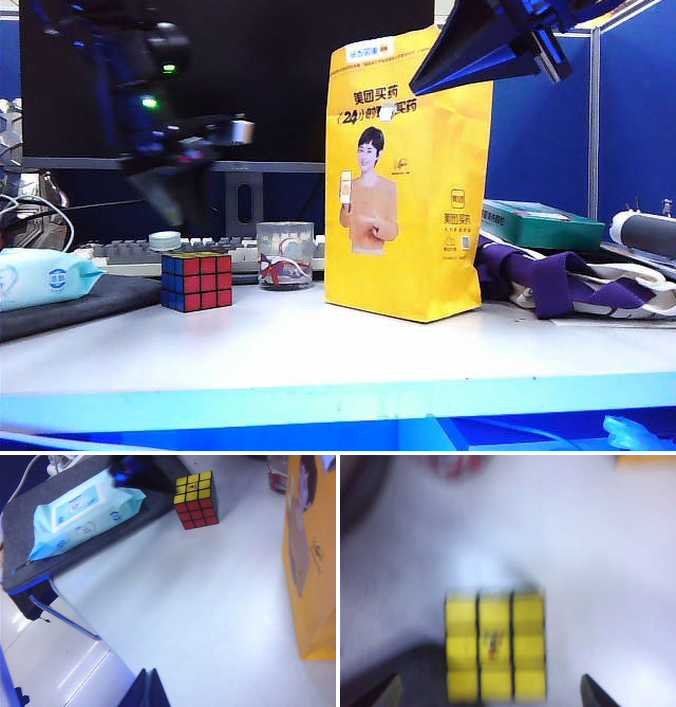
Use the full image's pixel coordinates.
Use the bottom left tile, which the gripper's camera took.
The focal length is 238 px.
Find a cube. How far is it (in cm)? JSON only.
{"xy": [196, 500], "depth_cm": 34.9}
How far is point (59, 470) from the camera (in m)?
0.614
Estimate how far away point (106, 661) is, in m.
1.294
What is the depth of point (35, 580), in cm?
45.0
